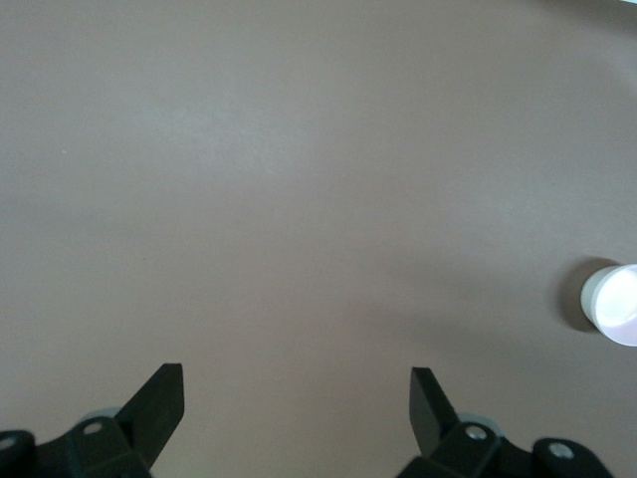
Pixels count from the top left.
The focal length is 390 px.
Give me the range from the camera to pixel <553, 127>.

56.4 centimeters.

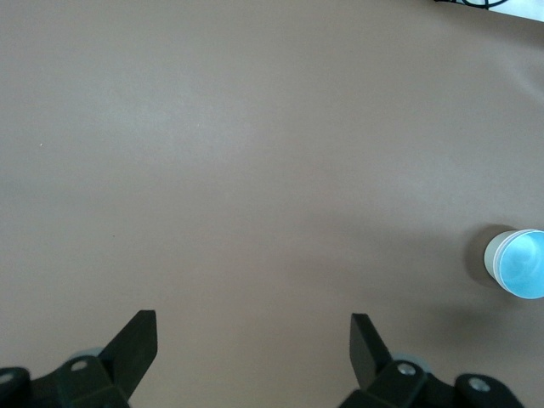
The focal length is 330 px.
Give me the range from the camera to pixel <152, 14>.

56.1 centimeters.

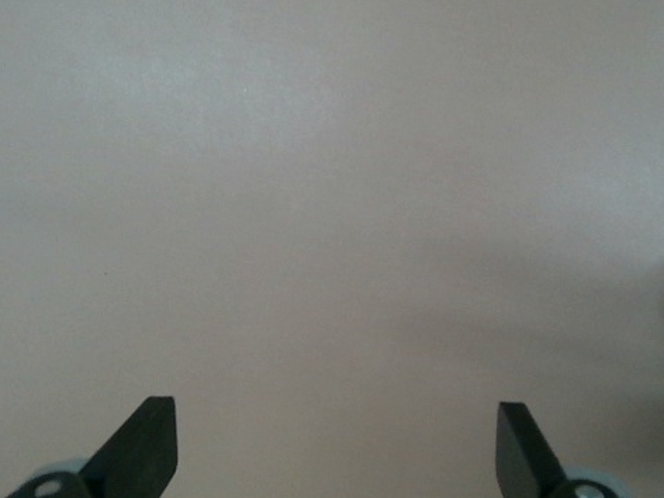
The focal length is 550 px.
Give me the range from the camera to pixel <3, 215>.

62.1 centimeters.

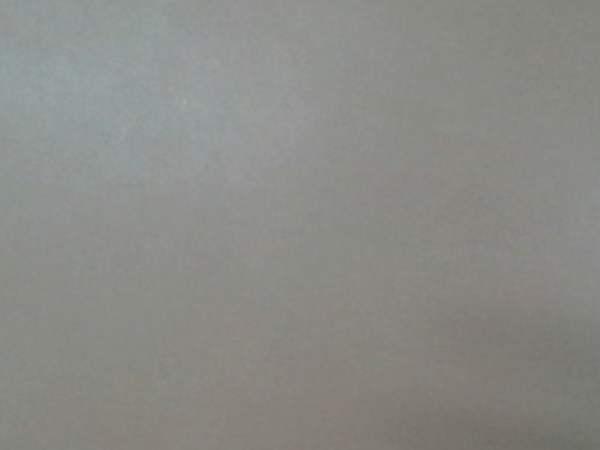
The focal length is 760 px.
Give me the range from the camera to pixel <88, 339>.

60.8 centimeters.

